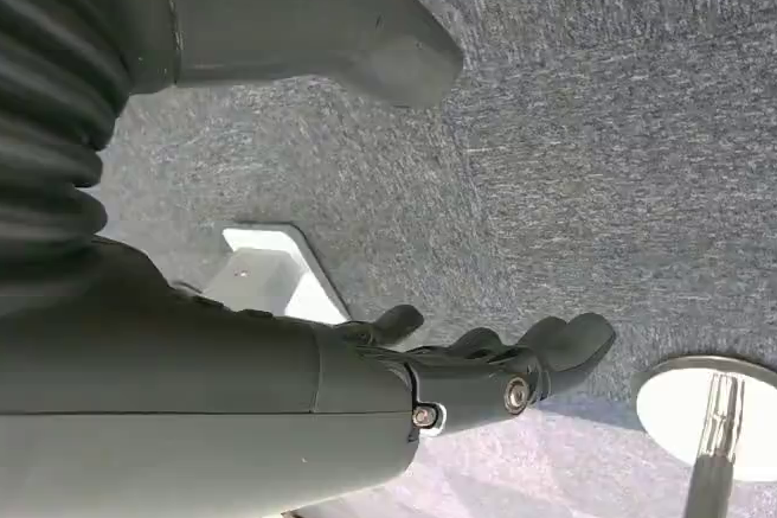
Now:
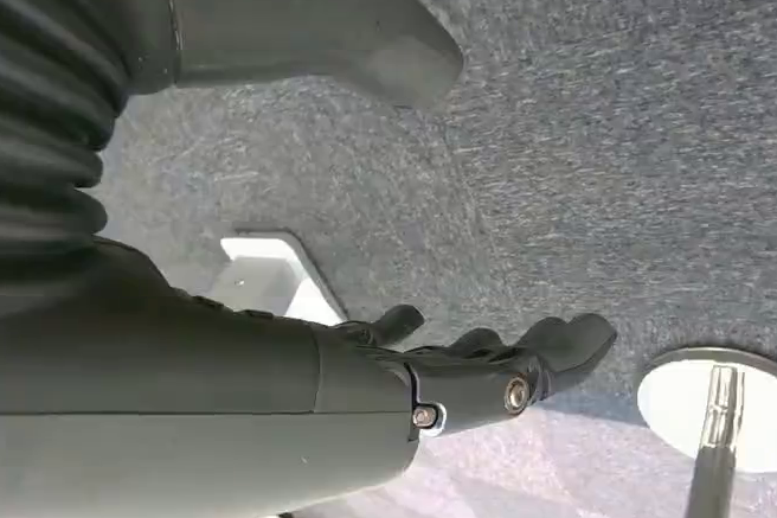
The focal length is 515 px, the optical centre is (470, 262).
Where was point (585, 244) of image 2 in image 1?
[591, 249]
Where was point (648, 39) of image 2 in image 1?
[664, 47]
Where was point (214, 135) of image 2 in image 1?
[220, 126]
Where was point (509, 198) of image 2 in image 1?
[516, 200]
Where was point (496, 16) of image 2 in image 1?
[511, 17]
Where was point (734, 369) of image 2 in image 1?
[735, 378]
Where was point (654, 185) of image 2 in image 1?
[663, 193]
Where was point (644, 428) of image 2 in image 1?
[642, 433]
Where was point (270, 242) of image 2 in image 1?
[273, 234]
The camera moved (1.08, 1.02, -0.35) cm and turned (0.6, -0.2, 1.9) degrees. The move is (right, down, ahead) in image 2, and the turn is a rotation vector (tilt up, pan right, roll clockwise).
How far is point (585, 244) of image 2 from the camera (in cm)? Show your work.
Same point in image 1: (591, 249)
Lens distortion: small
Without the rotation = (591, 249) rotated by (-0.6, 0.2, -1.9) degrees = (592, 250)
Disparity in x = 592 - 585 = 7 px, too small to triangulate
Estimated depth ≈ 83.9 cm
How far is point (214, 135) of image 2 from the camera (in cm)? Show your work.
Same point in image 1: (220, 126)
Lens distortion: small
Without the rotation = (220, 126) rotated by (-0.6, 0.2, -1.9) degrees = (219, 140)
Disparity in x = 219 - 214 = 5 px, too small to triangulate
Estimated depth ≈ 107.3 cm
